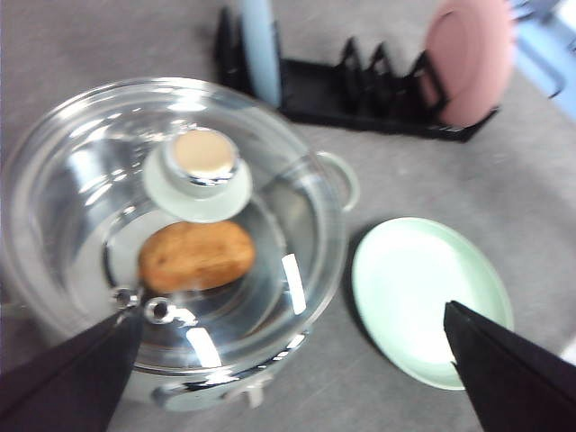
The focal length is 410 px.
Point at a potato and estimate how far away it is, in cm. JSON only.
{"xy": [186, 256], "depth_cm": 32.5}
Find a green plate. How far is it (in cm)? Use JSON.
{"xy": [415, 265], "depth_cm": 52.1}
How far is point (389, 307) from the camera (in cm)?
47.7
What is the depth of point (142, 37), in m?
0.572
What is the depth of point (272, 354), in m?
0.277
